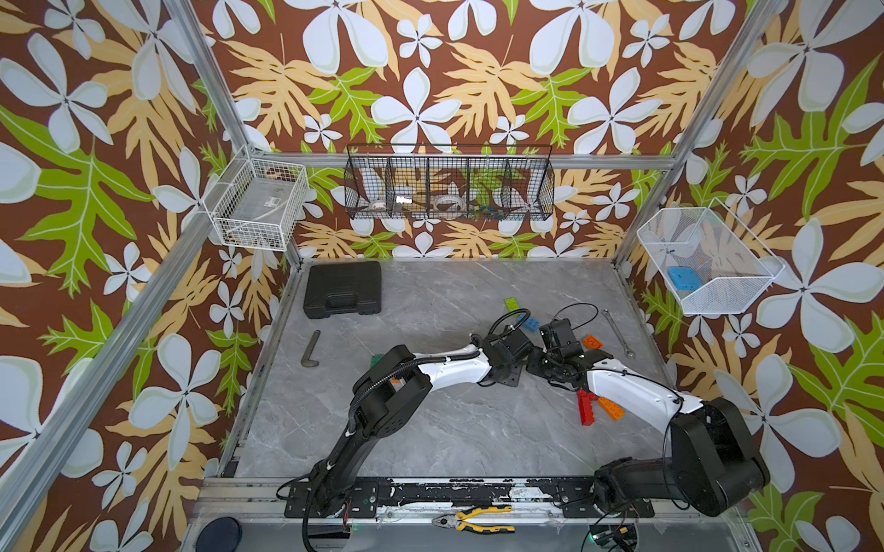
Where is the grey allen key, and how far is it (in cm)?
(305, 361), 96.9 cm
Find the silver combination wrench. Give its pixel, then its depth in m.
(605, 310), 1.086 m
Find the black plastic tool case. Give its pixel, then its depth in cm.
(327, 292), 105.9 cm
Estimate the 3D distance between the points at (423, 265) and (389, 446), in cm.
63.6
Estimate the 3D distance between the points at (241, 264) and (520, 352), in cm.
77.4
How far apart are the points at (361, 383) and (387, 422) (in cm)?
8.3
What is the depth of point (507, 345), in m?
0.741
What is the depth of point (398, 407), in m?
0.516
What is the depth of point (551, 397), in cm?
91.5
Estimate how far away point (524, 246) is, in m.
1.218
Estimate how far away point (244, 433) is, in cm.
87.8
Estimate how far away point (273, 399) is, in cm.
91.1
